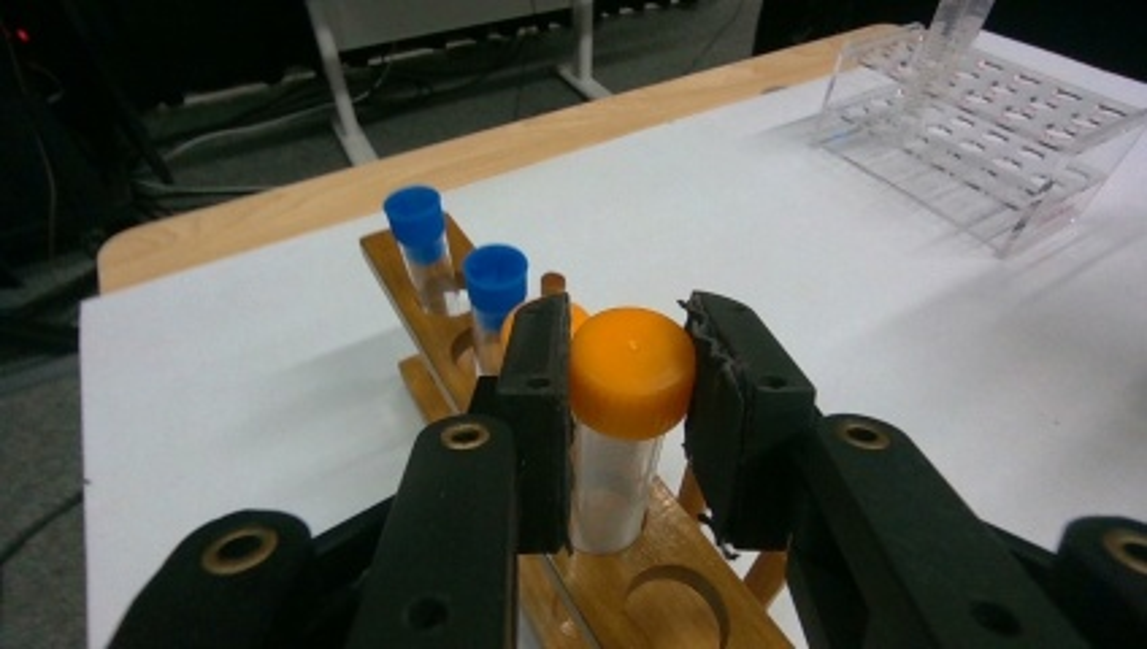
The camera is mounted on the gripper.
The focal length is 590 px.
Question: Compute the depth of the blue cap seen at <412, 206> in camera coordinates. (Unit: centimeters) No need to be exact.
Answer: 17 centimeters, roughly.

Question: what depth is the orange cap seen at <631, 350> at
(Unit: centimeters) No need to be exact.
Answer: It's roughly 9 centimeters from the lens.

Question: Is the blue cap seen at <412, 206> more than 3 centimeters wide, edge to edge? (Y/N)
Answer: N

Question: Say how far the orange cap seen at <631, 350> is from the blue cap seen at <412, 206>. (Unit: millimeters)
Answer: Around 102 millimeters.

